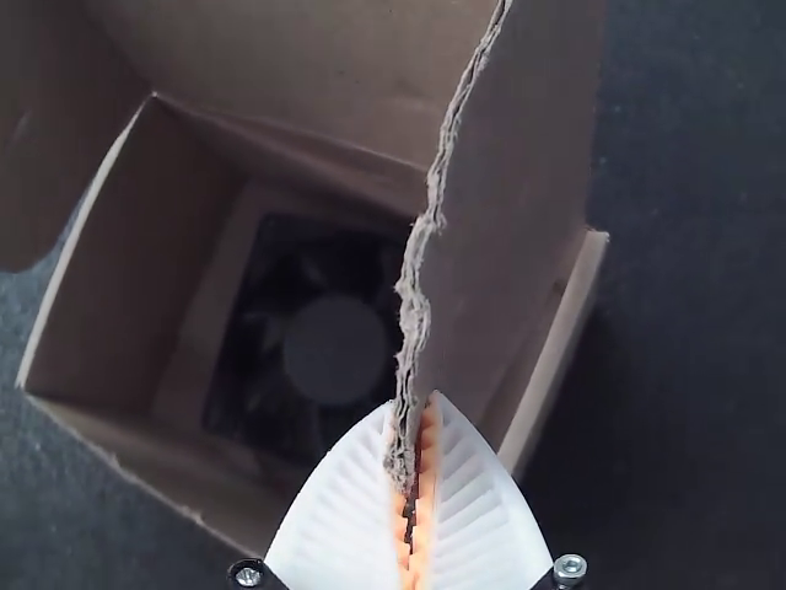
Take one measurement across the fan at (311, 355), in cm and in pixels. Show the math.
Actual size ~ 10.0 cm
Endpoints: (285, 459), (343, 229)
Apparent size = sqrt((343 - 285)**2 + (459 - 229)**2) = 237 px
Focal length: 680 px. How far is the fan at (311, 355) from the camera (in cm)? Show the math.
Depth = focal length * actual size / apparent size = 680 * 10.0 / 237 = 28.7 cm
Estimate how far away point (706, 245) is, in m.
0.256
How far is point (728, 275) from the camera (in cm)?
25.1
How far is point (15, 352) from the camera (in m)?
0.329
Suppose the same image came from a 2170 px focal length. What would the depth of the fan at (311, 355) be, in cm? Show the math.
Depth = focal length * actual size / apparent size = 2170 * 10.0 / 237 = 91.6 cm
